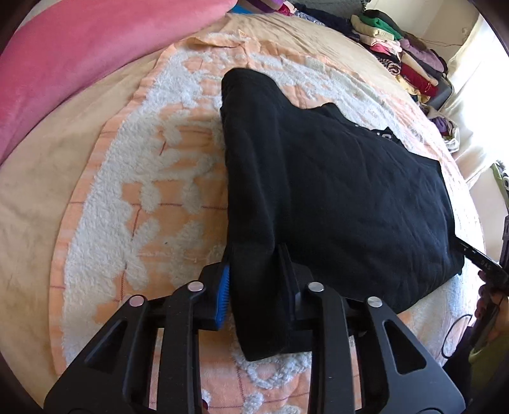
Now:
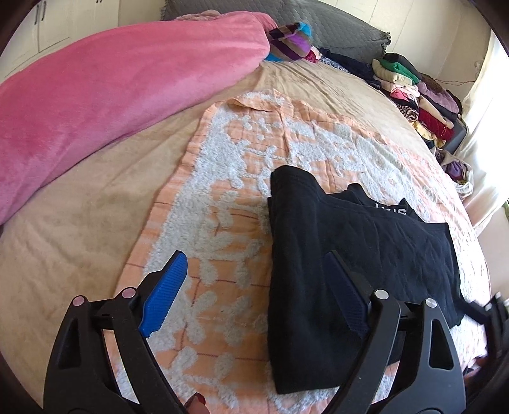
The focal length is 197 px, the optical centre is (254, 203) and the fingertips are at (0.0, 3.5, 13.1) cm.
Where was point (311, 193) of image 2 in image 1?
[270, 96]
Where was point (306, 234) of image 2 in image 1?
[265, 135]
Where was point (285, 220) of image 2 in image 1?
[235, 121]
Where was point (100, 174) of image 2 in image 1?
[54, 126]
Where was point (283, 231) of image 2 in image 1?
[233, 132]
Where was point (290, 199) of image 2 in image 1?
[242, 99]
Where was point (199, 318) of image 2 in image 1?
[140, 255]
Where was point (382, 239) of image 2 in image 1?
[368, 156]
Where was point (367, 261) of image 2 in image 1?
[351, 177]
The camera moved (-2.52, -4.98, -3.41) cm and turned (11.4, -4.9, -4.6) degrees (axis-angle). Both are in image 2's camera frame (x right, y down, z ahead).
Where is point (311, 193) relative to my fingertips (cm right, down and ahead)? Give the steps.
In image 1: (270, 96)
Lens distortion: too large to triangulate
Depth by eye: about 19.9 cm
Right of the camera: about 6.0 cm
Down from the camera: about -1.1 cm
From the fingertips = (right, down, depth) - fingertips = (6.0, -1.1, 19.9) - (0.0, 3.5, 13.1) = (6.0, -4.6, 6.8) cm
Would the fingertips close on that exact spot? no
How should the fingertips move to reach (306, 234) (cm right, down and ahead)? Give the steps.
In image 1: (265, 135)
Lens distortion: small
Corrected for the turn = (265, 135) rotated by (-11.4, 4.9, 4.6) degrees = (285, 178)
Shift in y = 178 - 234 = -56 px
Pixels from centre = 178 - 203 = -25 px
Depth = (focal length * move down - pixels from centre * move ahead) / shift = (197 * (-4.98) - (-25) * (-3.41)) / (-56) = (-981.06 - 85.25) / (-56) = -1066.31 / (-56) = 19.0 cm
Right of the camera: about 5.3 cm
Down from the camera: about 3.1 cm
From the fingertips = (right, down, depth) - fingertips = (5.3, 3.1, 19.0) - (0.0, 3.5, 13.1) = (5.3, -0.4, 5.9) cm
Would the fingertips close on that exact spot? no
